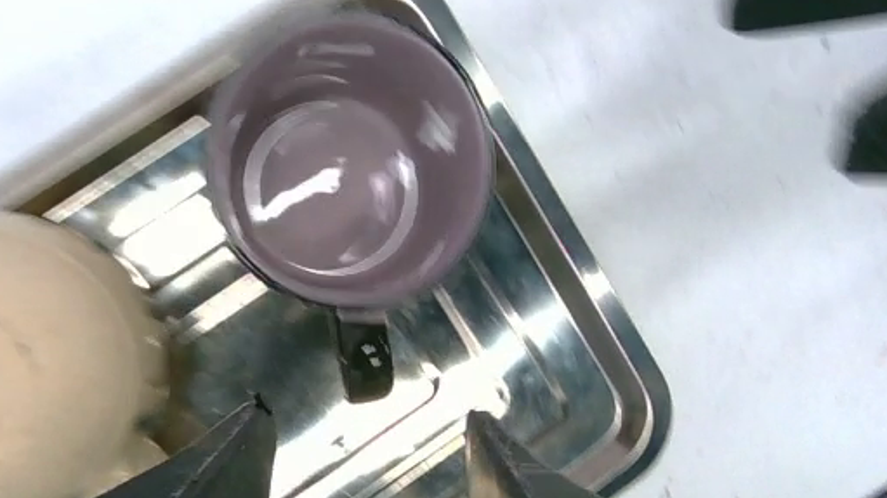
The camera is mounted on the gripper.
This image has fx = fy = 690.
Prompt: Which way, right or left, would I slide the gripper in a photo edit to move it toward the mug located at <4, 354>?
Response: left

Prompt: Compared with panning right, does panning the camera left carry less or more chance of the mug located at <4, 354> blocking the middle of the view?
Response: more

